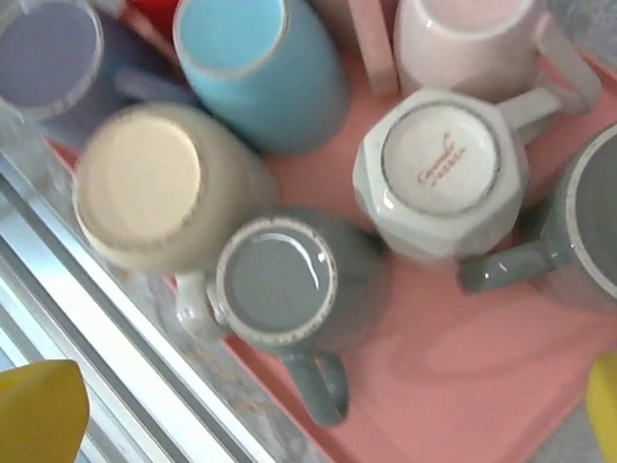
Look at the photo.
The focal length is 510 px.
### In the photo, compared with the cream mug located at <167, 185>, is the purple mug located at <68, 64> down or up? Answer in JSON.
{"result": "up"}

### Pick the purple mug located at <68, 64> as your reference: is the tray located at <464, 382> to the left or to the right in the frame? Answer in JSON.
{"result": "right"}

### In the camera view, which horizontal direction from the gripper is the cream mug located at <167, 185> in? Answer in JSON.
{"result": "left"}

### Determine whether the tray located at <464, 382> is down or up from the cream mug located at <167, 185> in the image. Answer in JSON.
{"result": "down"}

